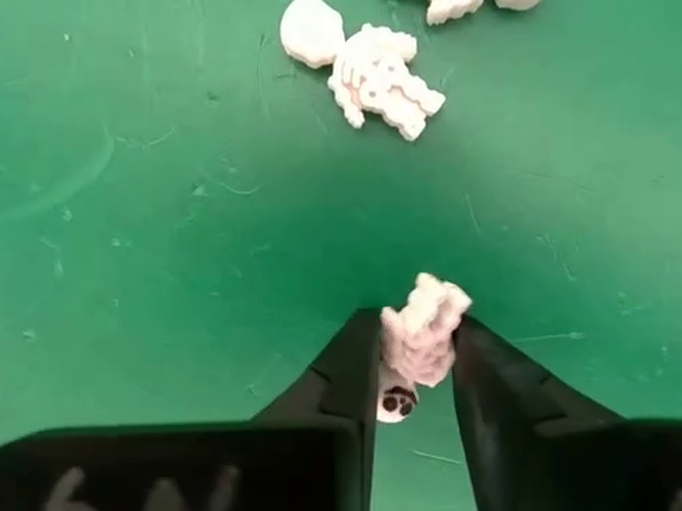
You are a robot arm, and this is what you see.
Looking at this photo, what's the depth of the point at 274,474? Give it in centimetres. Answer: 3.7 cm
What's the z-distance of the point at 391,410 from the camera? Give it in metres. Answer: 0.105 m
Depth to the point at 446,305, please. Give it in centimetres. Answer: 10.0 cm
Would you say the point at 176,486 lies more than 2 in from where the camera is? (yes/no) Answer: no
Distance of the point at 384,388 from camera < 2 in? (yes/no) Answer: no
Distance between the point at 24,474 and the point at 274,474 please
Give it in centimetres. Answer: 2.0 cm
